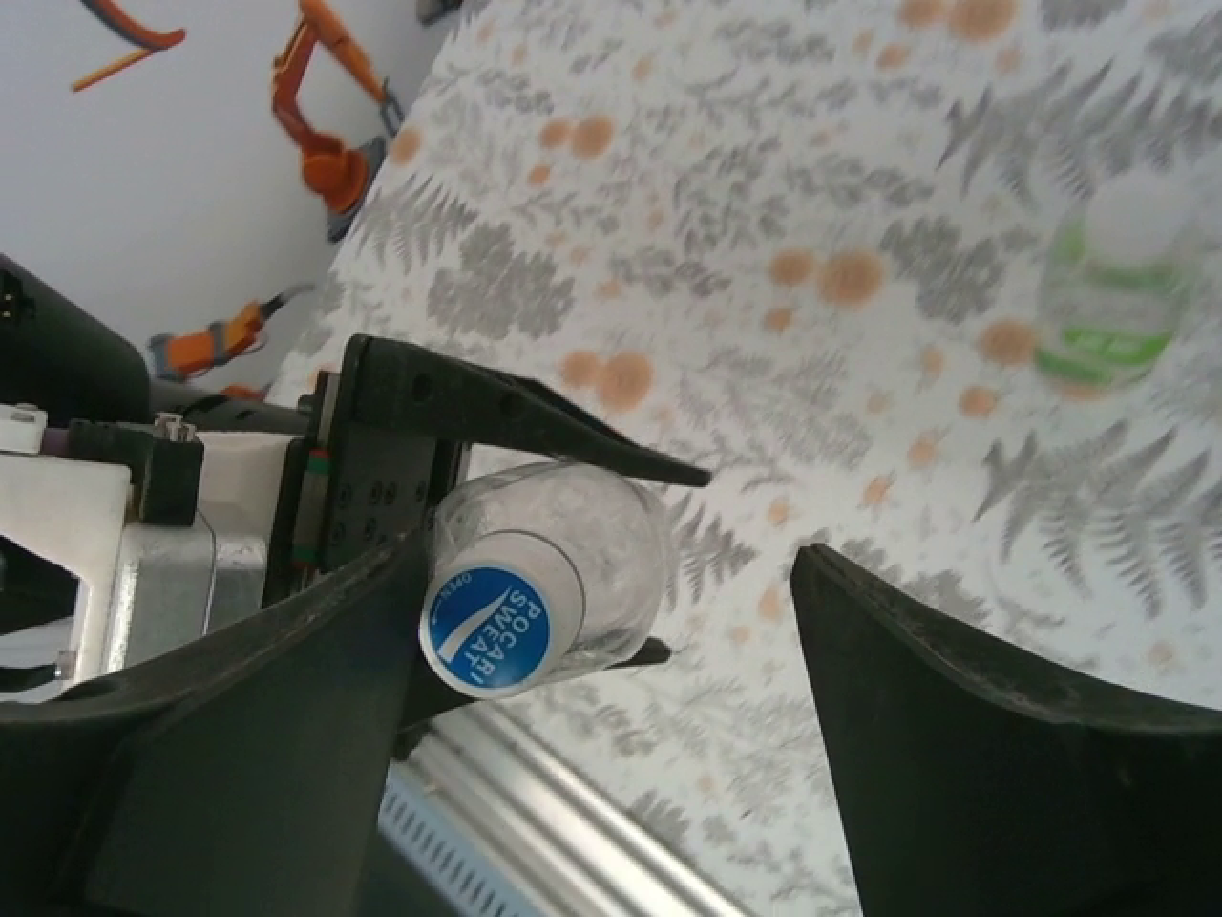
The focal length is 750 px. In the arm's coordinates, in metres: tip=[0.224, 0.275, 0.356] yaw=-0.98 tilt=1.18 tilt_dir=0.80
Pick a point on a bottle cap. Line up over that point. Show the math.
Bottle cap: at (503, 616)
Spot straight below the gripper: (879, 623)
Error right in the picture: about -0.019 m
Error up in the picture: about -0.012 m
Picture right, in the arm's axes = (cos(yaw), sin(yaw)) = (cos(-0.98), sin(-0.98)) = (0.557, -0.830)
Picture up, in the arm's axes = (-sin(yaw), cos(yaw)) = (0.830, 0.557)
Move = error right * picture right + error up * picture up = -0.019 * (0.557, -0.830) + (-0.012) * (0.830, 0.557) = (-0.021, 0.009) m
Target = tip + move = (0.224, 0.275) + (-0.021, 0.009) = (0.203, 0.284) m
Distance to move = sqrt((-0.021)^2 + 0.009^2) = 0.023 m
Lined up before the move (within 0.02 m)? 0.023 >= 0.02, so no
